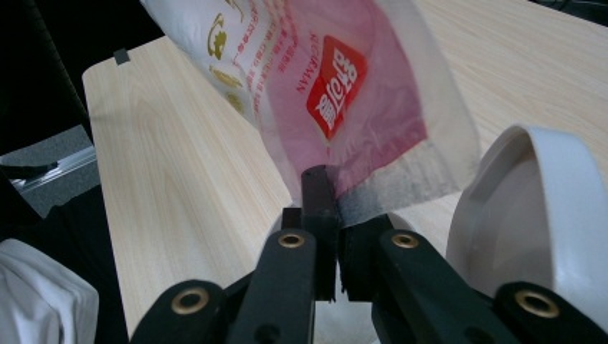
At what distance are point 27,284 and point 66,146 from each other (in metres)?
1.273

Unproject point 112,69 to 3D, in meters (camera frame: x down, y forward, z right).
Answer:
(-0.160, 0.480, -0.295)

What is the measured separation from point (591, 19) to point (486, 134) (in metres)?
1.622

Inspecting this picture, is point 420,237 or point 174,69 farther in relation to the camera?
point 174,69

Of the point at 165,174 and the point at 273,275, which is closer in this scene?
the point at 273,275

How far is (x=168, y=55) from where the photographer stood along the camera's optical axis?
0.480 metres

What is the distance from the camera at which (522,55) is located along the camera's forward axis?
1.184 ft

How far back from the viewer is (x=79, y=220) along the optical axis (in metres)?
0.396

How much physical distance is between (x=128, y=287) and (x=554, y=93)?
17.63 inches

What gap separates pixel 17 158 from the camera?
4.271ft

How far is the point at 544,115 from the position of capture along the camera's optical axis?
303 mm

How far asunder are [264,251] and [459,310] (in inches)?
1.57

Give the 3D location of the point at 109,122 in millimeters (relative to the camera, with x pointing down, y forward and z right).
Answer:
(-65, 399, -249)

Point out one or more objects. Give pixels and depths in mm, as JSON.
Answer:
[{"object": "bag", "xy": [337, 92], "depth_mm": 92}]

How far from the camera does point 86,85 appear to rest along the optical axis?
0.463m

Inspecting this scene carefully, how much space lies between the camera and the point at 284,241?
7.5 cm

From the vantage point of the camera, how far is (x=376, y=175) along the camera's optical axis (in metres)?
0.076

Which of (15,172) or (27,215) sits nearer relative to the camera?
(27,215)
